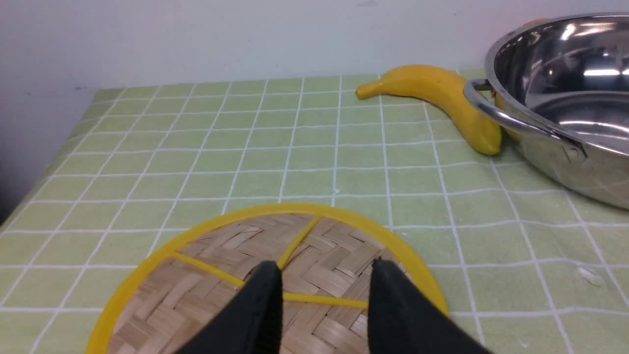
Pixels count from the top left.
1. From where this photo was taken, how far away is the lid at (236, 265)?
Somewhere near 29.3 cm.
2. How far back from the lens is the point at (210, 234)?
31.7 cm or so.
3. How far is the lid at (236, 265) located from the point at (418, 48)?
approx 34.5 cm
4. Tell me the distance from the viewpoint to the point at (418, 48).
Roughly 50.9 cm.
5. From where this photo was taken, how far away is the point at (4, 24)?
Somewhere near 46.7 cm.
